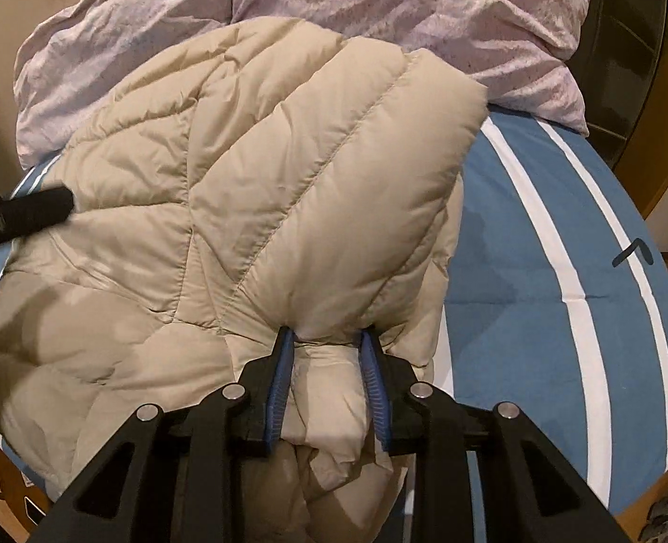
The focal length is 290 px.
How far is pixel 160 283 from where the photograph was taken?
110 mm

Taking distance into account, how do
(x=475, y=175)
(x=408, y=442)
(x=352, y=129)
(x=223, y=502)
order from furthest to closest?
(x=475, y=175)
(x=352, y=129)
(x=408, y=442)
(x=223, y=502)

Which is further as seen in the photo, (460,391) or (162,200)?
(460,391)

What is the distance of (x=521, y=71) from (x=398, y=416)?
0.449 m

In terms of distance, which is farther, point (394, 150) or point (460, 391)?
point (460, 391)

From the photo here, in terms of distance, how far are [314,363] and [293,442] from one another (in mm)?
34

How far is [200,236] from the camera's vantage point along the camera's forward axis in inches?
4.34

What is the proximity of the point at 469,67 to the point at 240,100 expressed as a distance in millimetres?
348

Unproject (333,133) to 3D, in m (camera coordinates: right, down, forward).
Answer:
(0.000, -0.046, 0.090)

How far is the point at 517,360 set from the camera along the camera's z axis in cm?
15.0

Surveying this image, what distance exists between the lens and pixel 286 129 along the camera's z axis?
9.5cm

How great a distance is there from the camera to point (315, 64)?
10.1 centimetres

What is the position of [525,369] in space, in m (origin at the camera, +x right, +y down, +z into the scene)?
(0.120, 0.062, 0.147)

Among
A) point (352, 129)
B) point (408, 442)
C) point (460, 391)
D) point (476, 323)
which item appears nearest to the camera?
point (408, 442)

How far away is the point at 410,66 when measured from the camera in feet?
0.275

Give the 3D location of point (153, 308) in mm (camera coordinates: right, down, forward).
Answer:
(-79, 17, 110)

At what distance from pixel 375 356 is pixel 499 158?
27.6cm

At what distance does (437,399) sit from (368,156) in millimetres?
75

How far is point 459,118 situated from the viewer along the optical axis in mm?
79

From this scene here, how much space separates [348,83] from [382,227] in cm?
5.5

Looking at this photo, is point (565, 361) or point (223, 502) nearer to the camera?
point (223, 502)

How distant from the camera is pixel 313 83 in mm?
96

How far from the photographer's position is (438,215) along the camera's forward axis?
0.092m
